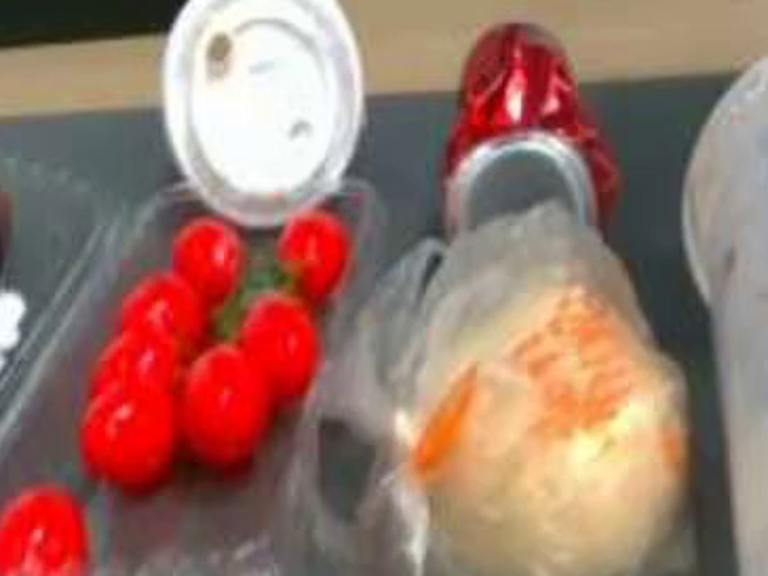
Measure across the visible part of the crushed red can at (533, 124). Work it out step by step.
Real size ~ 5.8 cm
Edges: (452, 130), (593, 120)
Size in pixels = sqrt((593 - 452)**2 + (130 - 120)**2) = 141 px
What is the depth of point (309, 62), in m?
0.460
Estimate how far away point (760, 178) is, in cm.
29.4
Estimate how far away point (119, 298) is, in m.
0.412
